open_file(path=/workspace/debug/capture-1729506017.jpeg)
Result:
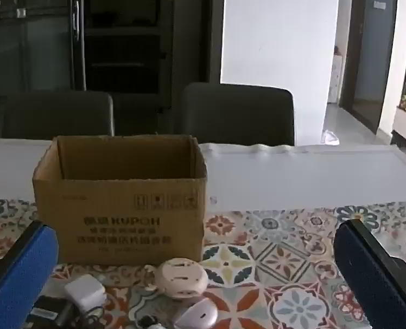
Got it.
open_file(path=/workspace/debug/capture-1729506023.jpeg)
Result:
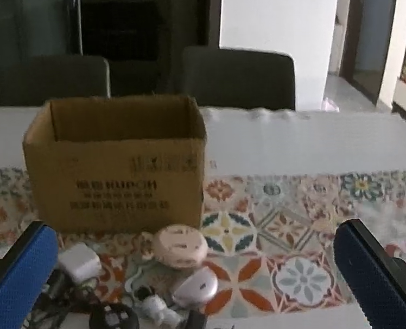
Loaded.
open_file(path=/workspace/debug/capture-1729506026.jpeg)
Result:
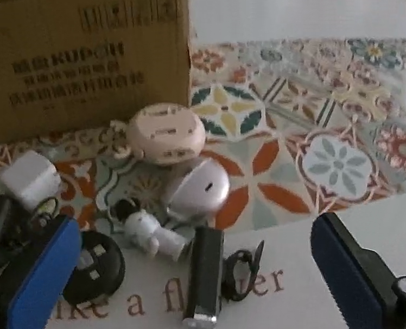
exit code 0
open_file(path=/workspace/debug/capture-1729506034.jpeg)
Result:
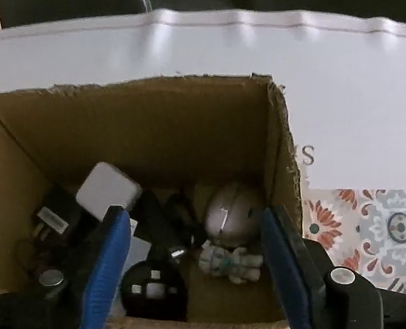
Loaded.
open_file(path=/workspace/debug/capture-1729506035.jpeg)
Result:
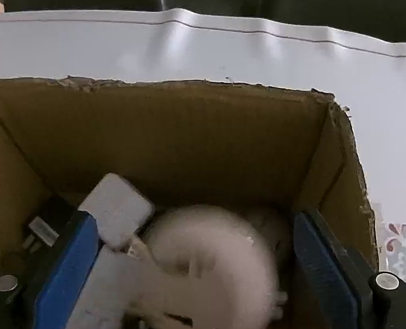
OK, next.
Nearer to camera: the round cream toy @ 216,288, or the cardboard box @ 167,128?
The round cream toy.
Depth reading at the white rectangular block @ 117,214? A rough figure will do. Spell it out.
Twenty-three centimetres.
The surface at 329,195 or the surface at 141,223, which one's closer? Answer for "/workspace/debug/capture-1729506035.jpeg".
The surface at 329,195.
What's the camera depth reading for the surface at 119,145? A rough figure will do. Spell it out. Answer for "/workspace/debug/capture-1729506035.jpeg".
Twenty-two centimetres.
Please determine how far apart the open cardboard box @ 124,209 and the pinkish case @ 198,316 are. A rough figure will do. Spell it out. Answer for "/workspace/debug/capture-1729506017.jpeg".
Seventeen centimetres.
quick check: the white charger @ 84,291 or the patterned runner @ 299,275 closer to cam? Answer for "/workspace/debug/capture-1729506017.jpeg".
The white charger.
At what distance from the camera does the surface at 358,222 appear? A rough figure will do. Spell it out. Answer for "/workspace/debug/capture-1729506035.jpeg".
Thirteen centimetres.
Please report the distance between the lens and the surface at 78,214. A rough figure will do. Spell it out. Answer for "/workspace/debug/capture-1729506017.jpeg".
Forty-three centimetres.
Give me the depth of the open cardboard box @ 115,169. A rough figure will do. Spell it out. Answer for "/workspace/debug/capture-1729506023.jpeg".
Forty centimetres.
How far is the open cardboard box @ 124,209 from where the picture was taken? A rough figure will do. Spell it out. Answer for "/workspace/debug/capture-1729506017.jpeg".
Forty-three centimetres.
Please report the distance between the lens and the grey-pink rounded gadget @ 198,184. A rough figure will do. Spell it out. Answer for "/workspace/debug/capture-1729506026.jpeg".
Twenty-six centimetres.
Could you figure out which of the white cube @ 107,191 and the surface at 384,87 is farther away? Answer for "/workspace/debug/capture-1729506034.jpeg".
The surface at 384,87.
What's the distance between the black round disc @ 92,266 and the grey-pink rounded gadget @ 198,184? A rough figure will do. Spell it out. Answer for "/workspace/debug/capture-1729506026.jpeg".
Ten centimetres.
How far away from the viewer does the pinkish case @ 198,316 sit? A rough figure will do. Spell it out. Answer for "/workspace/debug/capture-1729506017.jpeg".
Thirty-eight centimetres.
